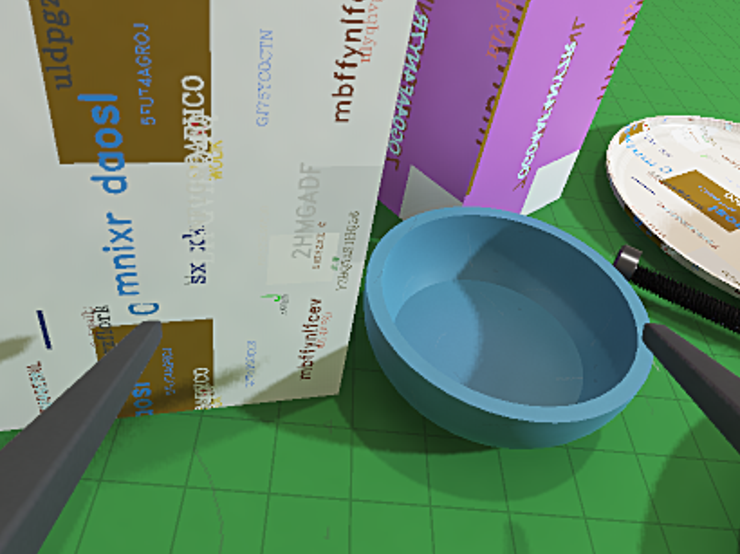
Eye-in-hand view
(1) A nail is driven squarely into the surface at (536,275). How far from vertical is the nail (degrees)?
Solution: approx. 66 deg
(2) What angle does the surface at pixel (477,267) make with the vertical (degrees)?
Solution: approx. 32 deg
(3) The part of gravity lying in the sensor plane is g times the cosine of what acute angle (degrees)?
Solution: approx. 44 deg
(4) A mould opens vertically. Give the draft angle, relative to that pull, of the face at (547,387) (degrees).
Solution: approx. 90 deg
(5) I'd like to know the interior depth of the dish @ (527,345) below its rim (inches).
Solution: approx. 0.8 inches
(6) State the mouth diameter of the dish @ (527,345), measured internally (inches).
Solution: approx. 2.7 inches
